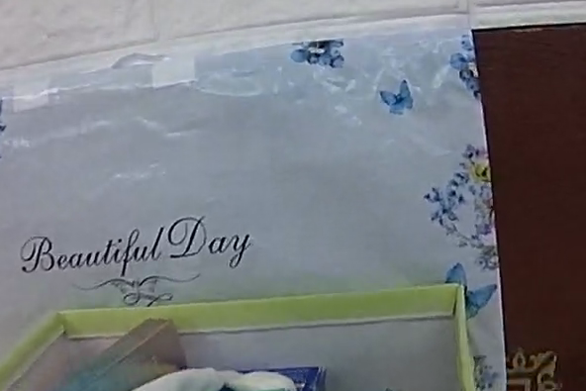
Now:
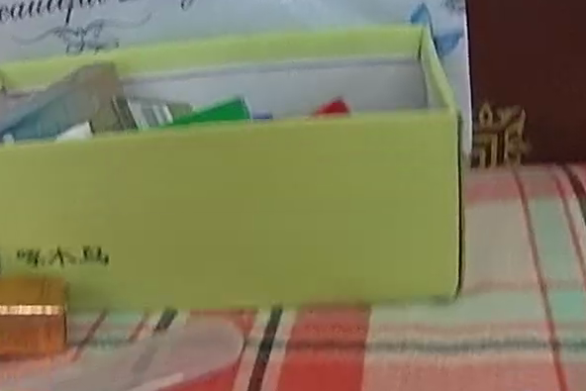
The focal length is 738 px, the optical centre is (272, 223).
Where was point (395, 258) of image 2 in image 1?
out of view
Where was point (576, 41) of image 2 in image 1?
out of view
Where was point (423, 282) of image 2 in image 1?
out of view
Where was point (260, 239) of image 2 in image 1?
out of view
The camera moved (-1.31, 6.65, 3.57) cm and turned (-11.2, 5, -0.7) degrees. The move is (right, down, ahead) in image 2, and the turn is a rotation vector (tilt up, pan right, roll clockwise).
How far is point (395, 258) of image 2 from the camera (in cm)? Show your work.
Same point in image 1: out of view, so can't triangulate
Estimated depth ≈ 31.2 cm
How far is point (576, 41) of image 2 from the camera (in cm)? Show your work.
Same point in image 1: out of view, so can't triangulate
Estimated depth ≈ 41.2 cm
